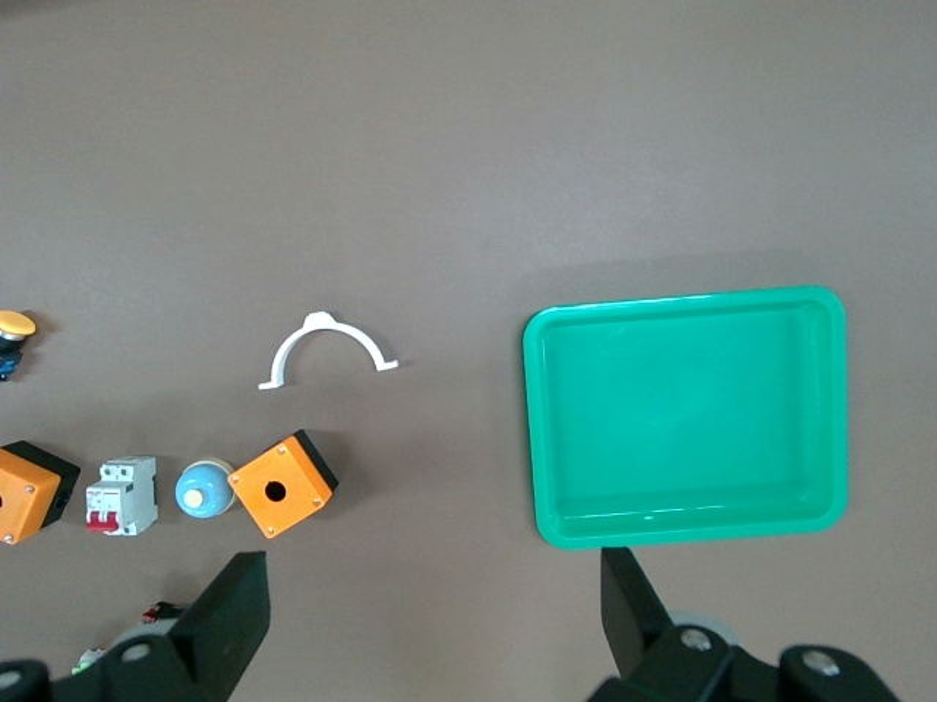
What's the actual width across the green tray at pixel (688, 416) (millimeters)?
331 mm
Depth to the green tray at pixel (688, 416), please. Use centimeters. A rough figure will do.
62 cm
